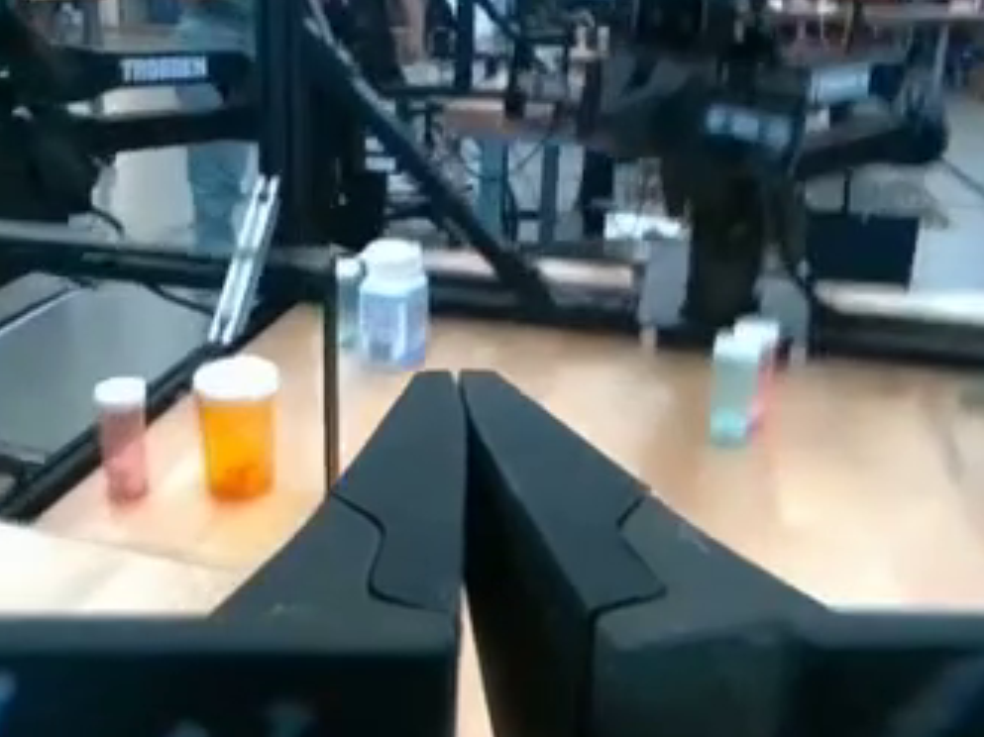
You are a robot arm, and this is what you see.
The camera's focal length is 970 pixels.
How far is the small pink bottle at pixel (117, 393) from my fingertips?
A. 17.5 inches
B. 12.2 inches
A. 17.5 inches

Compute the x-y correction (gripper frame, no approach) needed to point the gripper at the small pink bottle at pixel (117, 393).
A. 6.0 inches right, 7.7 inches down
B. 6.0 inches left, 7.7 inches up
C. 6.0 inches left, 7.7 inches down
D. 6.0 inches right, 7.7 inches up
C. 6.0 inches left, 7.7 inches down

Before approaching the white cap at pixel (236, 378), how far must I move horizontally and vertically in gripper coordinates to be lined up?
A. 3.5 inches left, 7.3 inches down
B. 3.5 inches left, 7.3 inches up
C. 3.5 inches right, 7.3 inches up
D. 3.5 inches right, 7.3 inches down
A. 3.5 inches left, 7.3 inches down

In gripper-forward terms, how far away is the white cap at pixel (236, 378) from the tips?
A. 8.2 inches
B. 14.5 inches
B. 14.5 inches

